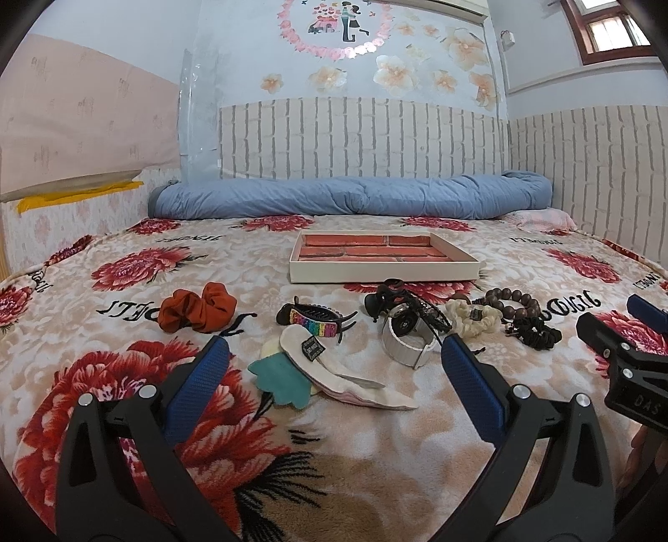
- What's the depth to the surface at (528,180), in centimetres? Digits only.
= 97.6
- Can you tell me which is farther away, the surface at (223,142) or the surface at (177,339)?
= surface at (223,142)
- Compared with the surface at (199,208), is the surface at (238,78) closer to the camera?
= no
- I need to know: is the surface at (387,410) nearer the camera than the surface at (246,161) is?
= yes
